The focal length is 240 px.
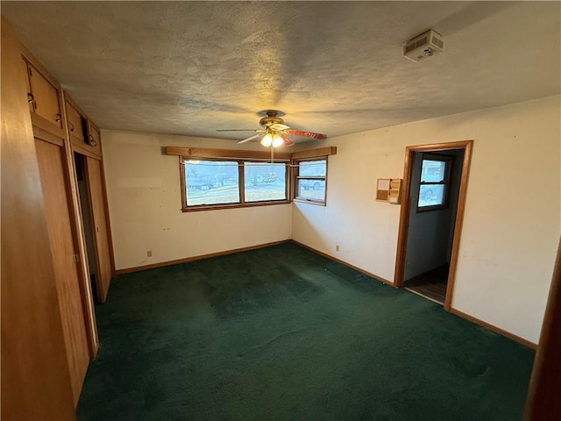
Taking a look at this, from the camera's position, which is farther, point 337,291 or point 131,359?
point 337,291

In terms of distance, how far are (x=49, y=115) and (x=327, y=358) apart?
285 centimetres

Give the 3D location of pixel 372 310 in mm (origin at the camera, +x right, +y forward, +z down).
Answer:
(1098, 2887, 1192)

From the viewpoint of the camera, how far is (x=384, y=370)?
2018 millimetres

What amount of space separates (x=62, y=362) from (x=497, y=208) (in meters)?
3.62

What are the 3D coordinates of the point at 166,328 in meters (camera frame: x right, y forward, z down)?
(-1.20, 2.55, 1.25)

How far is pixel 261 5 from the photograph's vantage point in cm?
99

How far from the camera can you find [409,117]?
2.86 m

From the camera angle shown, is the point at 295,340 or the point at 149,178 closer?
the point at 295,340

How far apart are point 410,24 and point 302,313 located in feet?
8.87

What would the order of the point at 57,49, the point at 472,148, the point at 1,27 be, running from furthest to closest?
1. the point at 472,148
2. the point at 57,49
3. the point at 1,27

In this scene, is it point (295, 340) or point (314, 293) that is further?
point (314, 293)

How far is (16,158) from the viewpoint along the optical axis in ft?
3.15

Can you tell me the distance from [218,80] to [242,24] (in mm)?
686

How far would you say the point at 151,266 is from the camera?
4.06 meters

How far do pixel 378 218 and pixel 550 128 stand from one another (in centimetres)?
196

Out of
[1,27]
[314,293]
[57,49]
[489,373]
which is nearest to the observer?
[1,27]

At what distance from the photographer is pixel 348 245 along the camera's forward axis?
416 cm

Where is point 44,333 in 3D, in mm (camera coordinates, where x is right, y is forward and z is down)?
(-1071, 1092, 558)

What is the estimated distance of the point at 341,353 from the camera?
7.23 feet

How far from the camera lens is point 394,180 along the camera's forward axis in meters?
3.32

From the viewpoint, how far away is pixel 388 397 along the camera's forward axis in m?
1.78

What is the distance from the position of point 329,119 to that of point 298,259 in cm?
262
